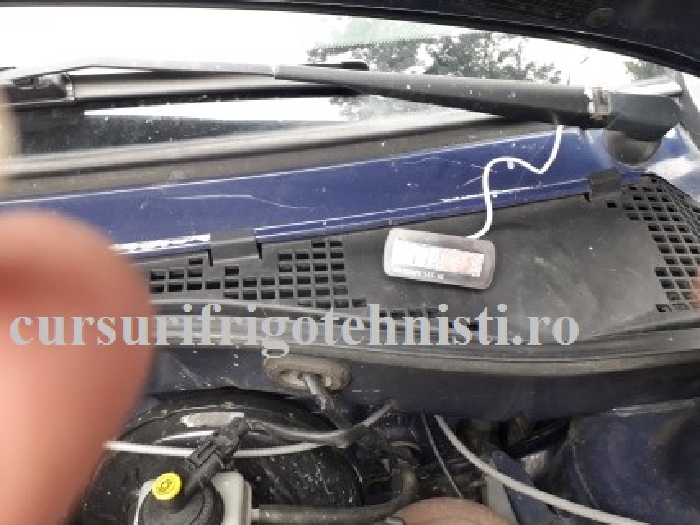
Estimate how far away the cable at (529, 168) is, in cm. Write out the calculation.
Edges: (562, 139), (468, 237)
True size ≈ 11.6 cm
Apparent size = √((562 − 468)² + (237 − 139)²) = 136 px
Focal length ≈ 550 px
Depth = focal length × true size / apparent size = 550 × 11.6 / 136 = 46.9 cm
